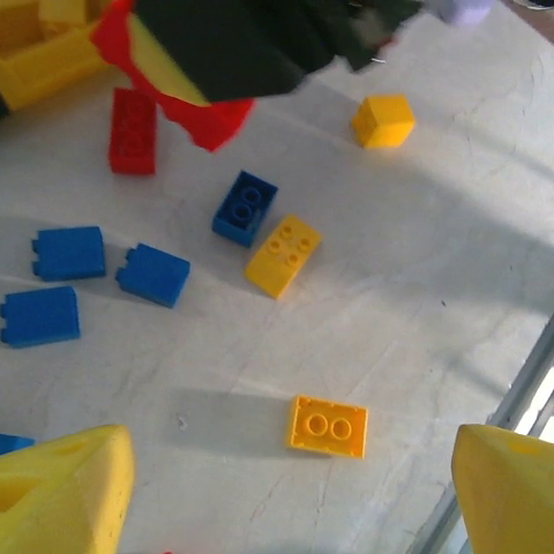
If this photo were mirrored left-to-right, would the small red lego at pixel x=133, y=112 then appear to the right of the blue brick at pixel x=241, y=214?
Answer:
yes
Would at least one of these be false in the camera view: 'the small red lego at pixel x=133, y=112 is right of the gripper', 'the gripper is left of the small red lego at pixel x=133, y=112'?
Answer:
yes
Suppose the image is mirrored top-to-bottom; is the small red lego at pixel x=133, y=112 then positioned higher in it than the blue brick at pixel x=241, y=214?
Answer:
no
